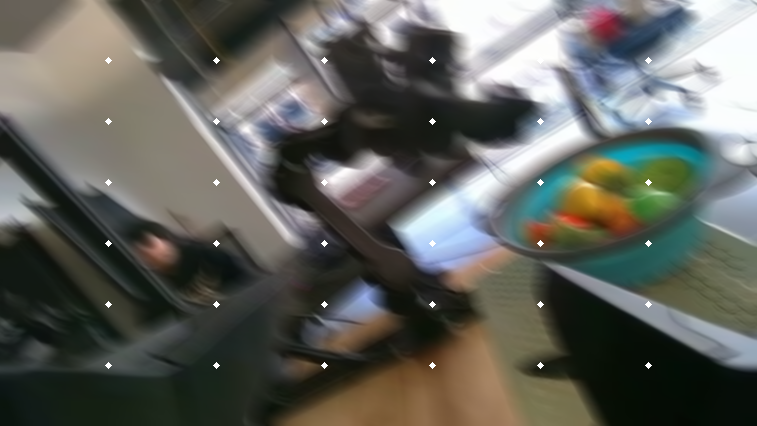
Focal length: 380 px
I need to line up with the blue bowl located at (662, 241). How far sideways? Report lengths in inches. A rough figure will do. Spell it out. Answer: Right: eight inches.
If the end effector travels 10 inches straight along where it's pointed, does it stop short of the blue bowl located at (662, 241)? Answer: No.
